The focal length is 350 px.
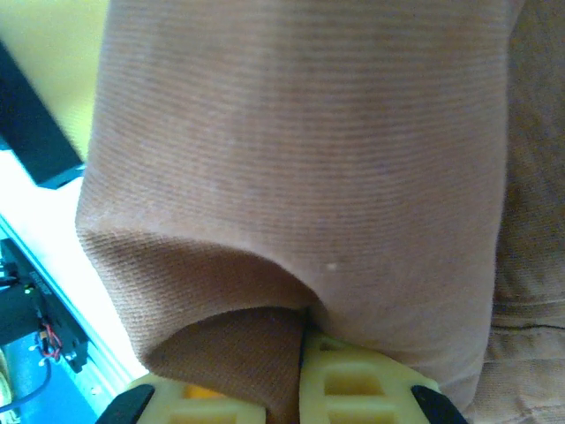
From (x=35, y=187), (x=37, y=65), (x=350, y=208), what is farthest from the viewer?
(x=35, y=187)

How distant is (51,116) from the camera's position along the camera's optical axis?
0.363 ft

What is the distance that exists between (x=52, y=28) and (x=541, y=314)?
17.8cm

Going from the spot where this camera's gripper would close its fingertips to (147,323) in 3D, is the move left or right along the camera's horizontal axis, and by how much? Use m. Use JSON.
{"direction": "left", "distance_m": 0.023}

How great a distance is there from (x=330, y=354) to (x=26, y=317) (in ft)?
1.495

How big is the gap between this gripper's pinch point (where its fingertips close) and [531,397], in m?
0.090

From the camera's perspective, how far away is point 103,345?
14.19 inches

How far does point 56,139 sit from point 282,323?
0.316 feet

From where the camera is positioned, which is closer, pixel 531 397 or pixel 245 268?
pixel 245 268

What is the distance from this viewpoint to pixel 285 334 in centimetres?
6.8

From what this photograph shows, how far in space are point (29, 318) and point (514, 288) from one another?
48.2 cm

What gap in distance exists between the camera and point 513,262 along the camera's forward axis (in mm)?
105

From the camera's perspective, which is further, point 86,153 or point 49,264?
point 49,264

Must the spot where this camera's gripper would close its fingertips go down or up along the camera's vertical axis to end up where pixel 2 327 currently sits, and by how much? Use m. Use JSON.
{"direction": "down", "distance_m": 0.089}

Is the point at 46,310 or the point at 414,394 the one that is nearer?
the point at 414,394

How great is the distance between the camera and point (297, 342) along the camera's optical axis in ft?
0.232

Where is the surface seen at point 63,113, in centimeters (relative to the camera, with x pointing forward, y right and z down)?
(11.2, -7.1, -3.3)

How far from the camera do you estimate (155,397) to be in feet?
0.199

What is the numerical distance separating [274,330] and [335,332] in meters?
0.016

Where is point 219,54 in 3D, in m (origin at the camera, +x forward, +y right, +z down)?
(0.046, -0.008, -0.022)

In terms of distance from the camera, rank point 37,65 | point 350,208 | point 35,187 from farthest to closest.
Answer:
point 35,187 → point 37,65 → point 350,208

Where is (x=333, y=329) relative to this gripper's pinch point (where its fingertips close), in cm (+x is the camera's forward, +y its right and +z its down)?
(-1.9, 1.0, -1.1)

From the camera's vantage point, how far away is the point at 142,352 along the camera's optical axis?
0.061 meters

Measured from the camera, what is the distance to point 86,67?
0.113 meters

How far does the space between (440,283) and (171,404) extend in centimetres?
5.5

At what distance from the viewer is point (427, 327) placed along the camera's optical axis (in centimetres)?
7.5

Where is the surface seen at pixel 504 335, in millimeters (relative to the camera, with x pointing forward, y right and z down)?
(115, 74, 40)
